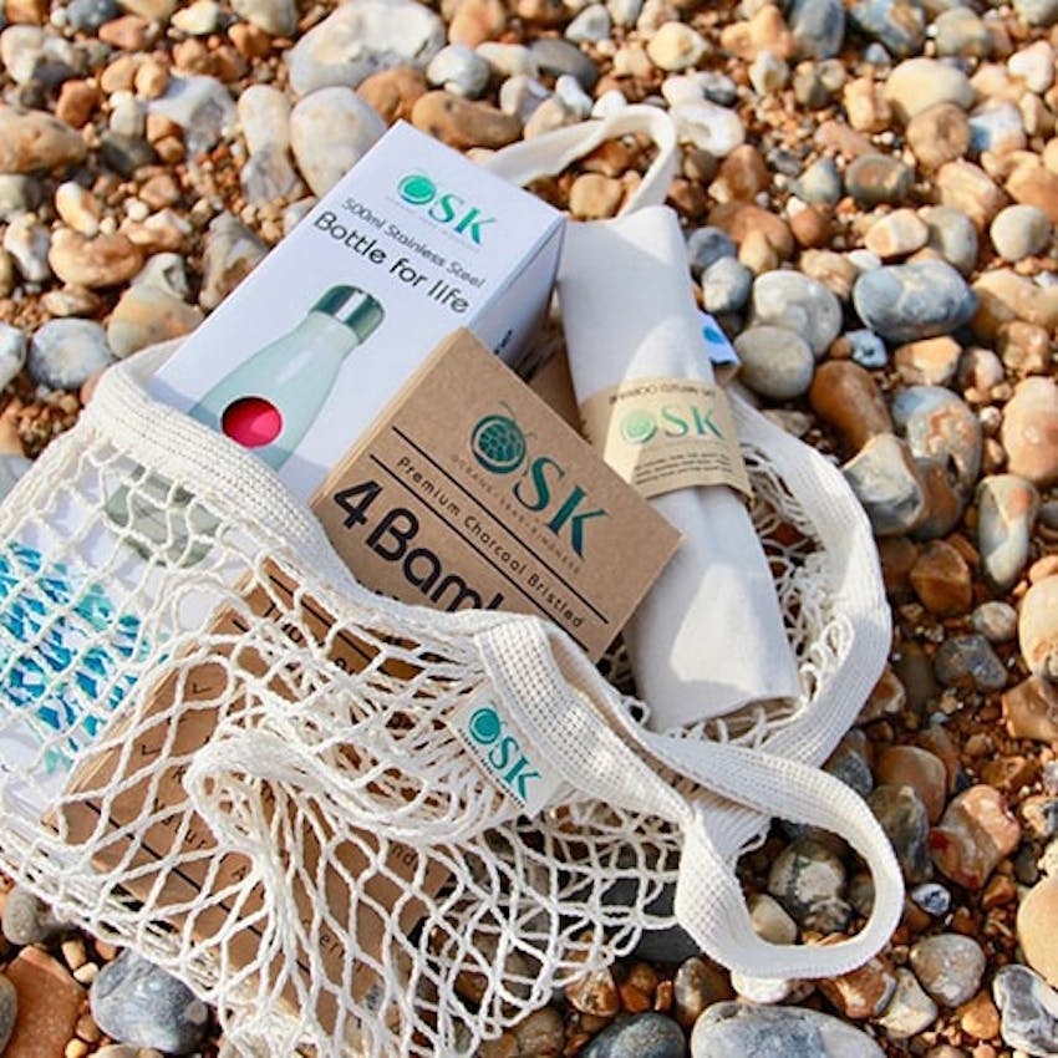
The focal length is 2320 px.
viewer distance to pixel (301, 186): 120.0 cm
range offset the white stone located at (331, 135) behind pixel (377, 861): 26.6 cm
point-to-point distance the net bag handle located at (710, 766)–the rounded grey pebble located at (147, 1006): 25.5 cm
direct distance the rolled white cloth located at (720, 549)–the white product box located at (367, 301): 18.6 cm
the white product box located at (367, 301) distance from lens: 99.7 cm
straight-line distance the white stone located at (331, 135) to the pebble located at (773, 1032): 51.0 cm
